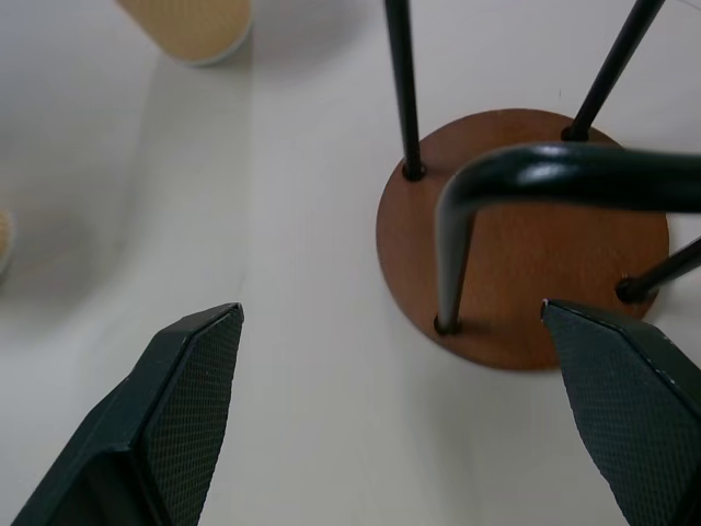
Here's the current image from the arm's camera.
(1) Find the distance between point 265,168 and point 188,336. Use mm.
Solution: About 145 mm.
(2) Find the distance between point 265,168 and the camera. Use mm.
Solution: About 208 mm.
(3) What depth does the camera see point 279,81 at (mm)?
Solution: About 222 mm.
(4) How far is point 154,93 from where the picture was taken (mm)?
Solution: About 232 mm.
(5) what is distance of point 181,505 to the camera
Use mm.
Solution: About 65 mm.
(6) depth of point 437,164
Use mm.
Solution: About 190 mm.
